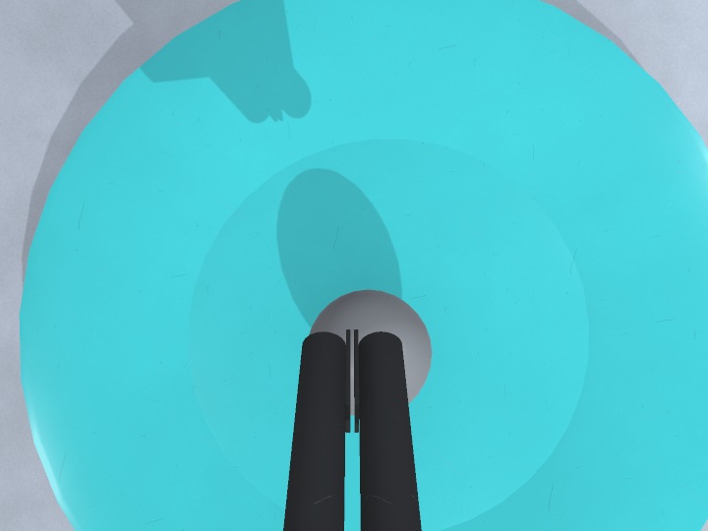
Q: I'm aiming for the plate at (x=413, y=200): left or right from here?
A: Right, that's it.
Q: Find the left/right offset of the ball relative to the tips of the gripper. (in centimetres)
A: Roughly 0.9 cm to the right.
Q: Along the line the hand is pointing, how far ahead of the fingertips does the ball lie (centimetres)?
A: 2.2 cm along the approach axis.
Q: How far do I need to slide sideways to line up with point (x=125, y=102) (centimetres)?
A: Approximately 8.0 cm to the left.
Q: Along the tool's pointing axis, how far past the tip is the plate (centimetres)?
A: Roughly 7.6 cm.
